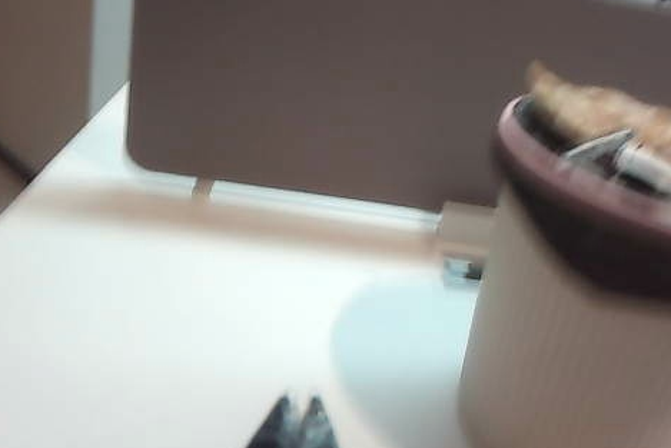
With respect to the fingers, the trash can located at (624, 307) is located on the right.
The fingertips would draw even with the trash can located at (624, 307) after a forward move of 0.265 m.
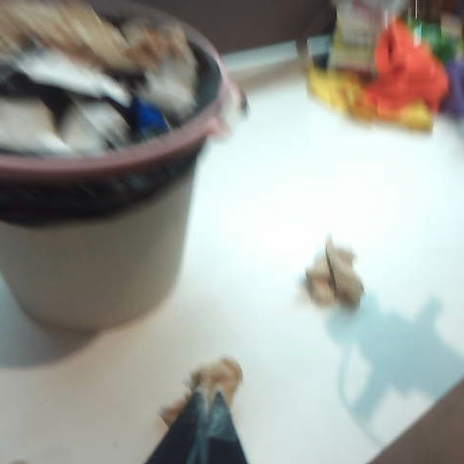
With respect to the fingers, the trash can located at (83, 234) is located on the left.
The fingertips would draw even with the trash can located at (83, 234) after a forward move of 0.219 m.
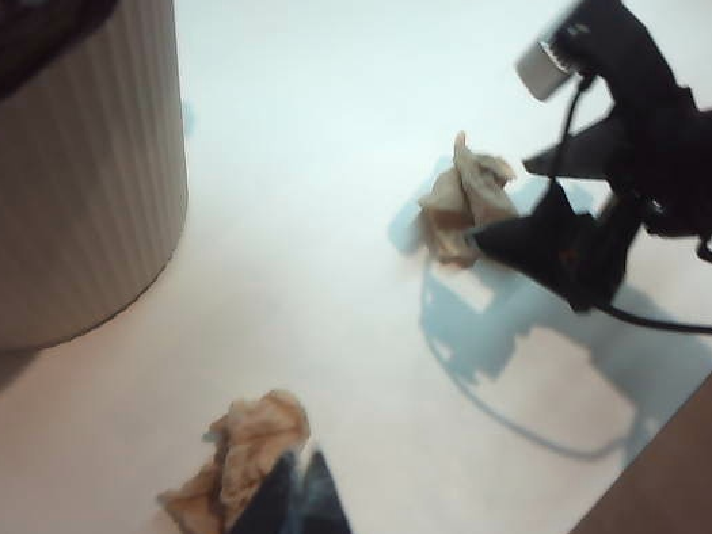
With respect to the fingers, the trash can located at (52, 187) is located on the left.
The fingertips would draw even with the trash can located at (52, 187) after a forward move of 0.144 m.
